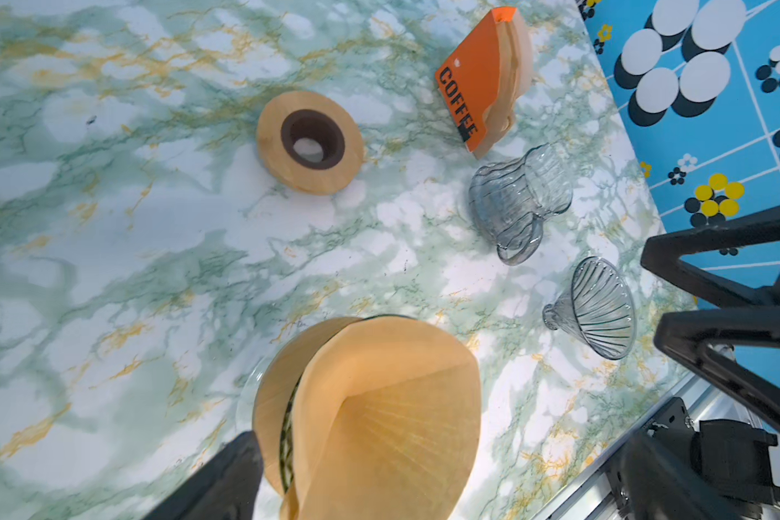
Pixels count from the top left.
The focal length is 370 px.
How far would the fingers have to move in a straight line to touch the brown paper coffee filter seen at <391, 433> (centimetres)? Digits only. 12.7
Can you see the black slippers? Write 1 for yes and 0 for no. 0
Point to an orange coffee filter packet, then give the depth in centimetres. <479, 79>, 44.6 cm
